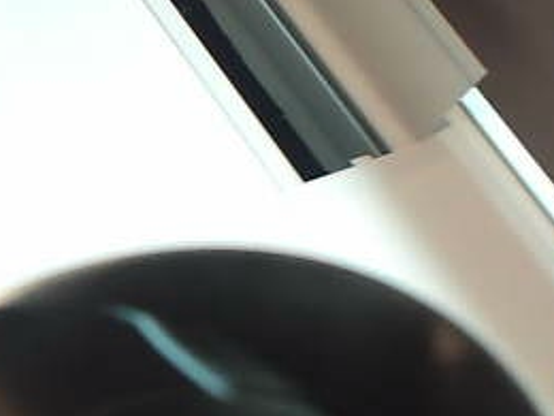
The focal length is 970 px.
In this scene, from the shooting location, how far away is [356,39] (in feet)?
1.743

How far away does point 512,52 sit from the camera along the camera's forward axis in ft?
1.648

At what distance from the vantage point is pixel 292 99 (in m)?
0.495

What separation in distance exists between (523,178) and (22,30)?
0.885 ft

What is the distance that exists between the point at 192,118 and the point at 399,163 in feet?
0.374

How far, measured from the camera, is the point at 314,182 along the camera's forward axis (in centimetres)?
46.4

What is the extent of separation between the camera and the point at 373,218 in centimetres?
46.8

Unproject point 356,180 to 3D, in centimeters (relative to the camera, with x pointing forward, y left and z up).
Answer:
(47.9, -4.0, 1.4)

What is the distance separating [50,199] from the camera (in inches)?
15.42

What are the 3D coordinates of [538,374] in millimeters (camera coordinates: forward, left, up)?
(455, -126, -80)

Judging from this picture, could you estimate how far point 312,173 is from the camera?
1.535 ft

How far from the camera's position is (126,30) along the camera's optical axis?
0.469 m

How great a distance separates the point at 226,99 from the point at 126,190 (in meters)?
0.085

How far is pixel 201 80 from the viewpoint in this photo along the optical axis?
0.473m

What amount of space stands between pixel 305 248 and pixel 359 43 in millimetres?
146

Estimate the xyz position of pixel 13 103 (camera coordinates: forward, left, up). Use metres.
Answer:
(0.414, 0.107, 0.042)
